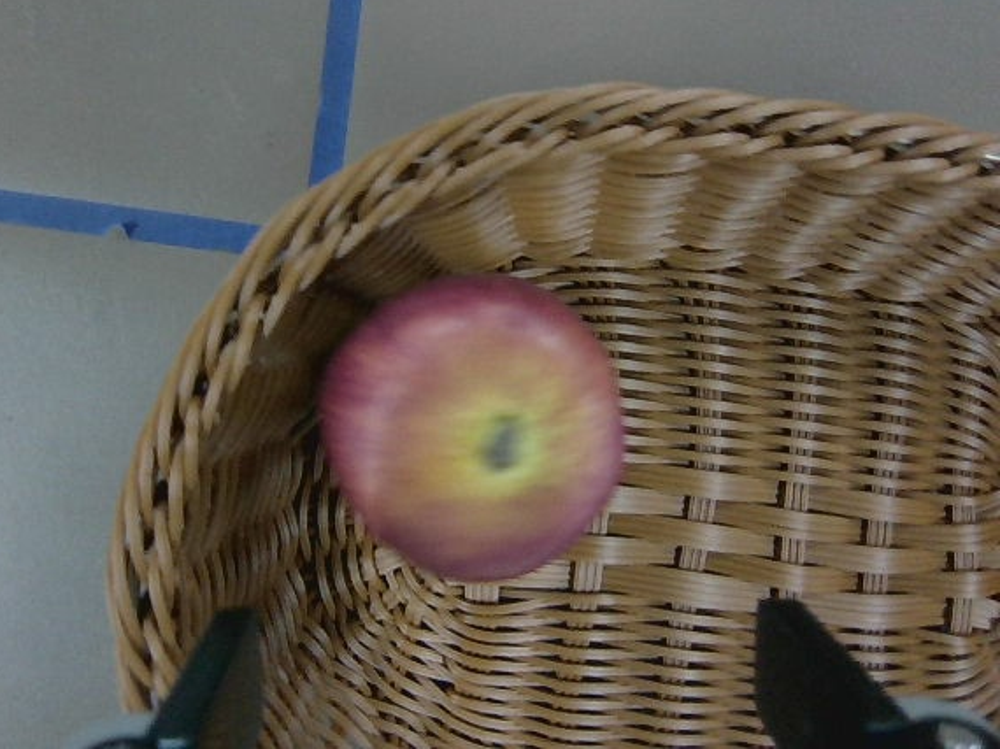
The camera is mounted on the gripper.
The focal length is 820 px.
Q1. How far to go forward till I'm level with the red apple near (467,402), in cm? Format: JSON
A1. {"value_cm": 3.4}

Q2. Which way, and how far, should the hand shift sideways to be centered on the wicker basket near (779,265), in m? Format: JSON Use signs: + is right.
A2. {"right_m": 0.089}

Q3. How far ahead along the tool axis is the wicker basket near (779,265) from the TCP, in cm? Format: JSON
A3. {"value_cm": 9.3}

